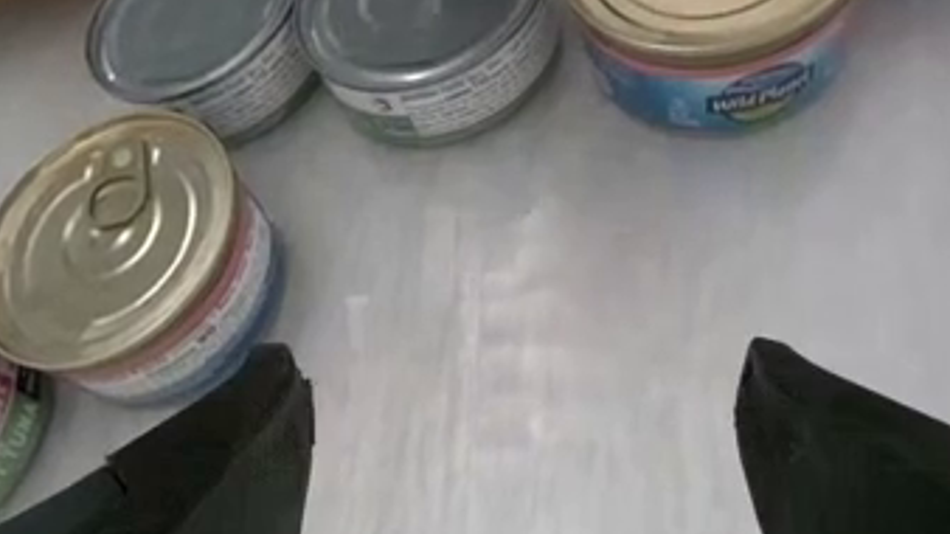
The camera is separated from the salmon tin at <127, 271> by 10.5 inches.
The breadth of the salmon tin at <127, 271> is about 3.6 inches.
